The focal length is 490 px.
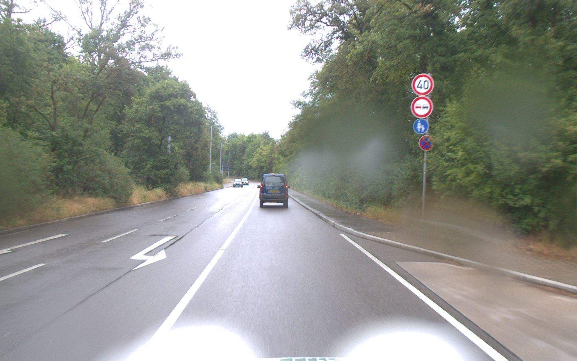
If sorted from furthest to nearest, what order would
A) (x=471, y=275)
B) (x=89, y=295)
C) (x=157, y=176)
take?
(x=157, y=176) → (x=471, y=275) → (x=89, y=295)

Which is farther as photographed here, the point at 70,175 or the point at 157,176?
the point at 157,176

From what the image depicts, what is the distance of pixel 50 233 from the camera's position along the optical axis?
42.7 feet

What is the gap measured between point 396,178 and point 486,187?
5.45 metres

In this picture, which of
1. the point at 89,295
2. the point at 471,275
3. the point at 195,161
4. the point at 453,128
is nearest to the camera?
the point at 89,295

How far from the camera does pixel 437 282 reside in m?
7.49

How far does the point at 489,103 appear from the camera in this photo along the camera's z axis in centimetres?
1256

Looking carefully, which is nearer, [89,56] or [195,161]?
[89,56]

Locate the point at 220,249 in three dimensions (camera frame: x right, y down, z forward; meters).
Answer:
(-1.61, 1.51, 10.76)

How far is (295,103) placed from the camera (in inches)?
1853

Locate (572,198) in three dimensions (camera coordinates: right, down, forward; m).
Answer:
(5.62, 0.41, 9.74)

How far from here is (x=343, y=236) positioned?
1355 cm

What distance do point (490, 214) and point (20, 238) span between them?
11.5 metres

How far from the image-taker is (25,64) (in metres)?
29.6

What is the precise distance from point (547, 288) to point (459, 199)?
495 cm

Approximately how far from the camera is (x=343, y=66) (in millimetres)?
19993

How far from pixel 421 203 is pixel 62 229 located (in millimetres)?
11373

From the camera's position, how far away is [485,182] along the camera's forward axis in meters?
11.5

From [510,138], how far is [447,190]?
1.88 m

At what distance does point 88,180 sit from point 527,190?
1943 cm

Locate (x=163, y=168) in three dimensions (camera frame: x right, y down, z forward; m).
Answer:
(-9.25, -0.65, 34.72)

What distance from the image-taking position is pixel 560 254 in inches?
383

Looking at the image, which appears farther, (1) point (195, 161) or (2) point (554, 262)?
(1) point (195, 161)
